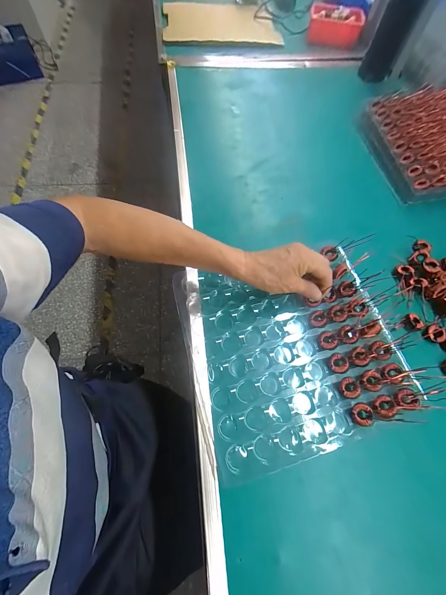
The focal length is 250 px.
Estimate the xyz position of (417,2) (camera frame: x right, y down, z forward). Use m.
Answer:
(0.434, -0.657, 0.587)

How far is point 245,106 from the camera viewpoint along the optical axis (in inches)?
24.44

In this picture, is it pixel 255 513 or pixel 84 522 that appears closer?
pixel 84 522

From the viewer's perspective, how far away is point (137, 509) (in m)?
0.350

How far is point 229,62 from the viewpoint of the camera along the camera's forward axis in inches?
28.75

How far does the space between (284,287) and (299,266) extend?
33 mm

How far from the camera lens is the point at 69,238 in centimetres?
29.4

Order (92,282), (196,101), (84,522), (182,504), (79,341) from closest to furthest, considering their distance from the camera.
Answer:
(84,522) < (182,504) < (196,101) < (79,341) < (92,282)

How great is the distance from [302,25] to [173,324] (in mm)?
1125

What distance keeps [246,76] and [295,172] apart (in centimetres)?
36.7

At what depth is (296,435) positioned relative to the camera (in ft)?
1.030

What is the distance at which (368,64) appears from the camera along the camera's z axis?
2.317 feet

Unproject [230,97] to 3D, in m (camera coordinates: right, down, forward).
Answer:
(0.020, -0.485, 0.631)

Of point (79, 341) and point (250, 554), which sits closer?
point (250, 554)

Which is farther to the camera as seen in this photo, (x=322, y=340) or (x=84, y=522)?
(x=322, y=340)

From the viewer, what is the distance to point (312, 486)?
30.0cm

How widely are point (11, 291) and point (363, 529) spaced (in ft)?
1.454

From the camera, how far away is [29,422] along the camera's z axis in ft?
0.696

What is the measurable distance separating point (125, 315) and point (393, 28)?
3.993ft

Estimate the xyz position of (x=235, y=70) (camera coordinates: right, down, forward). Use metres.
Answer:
(0.033, -0.603, 0.693)

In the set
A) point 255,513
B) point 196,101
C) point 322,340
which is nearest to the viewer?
point 255,513

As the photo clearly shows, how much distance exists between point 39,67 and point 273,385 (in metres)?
2.402

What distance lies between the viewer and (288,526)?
0.928 ft
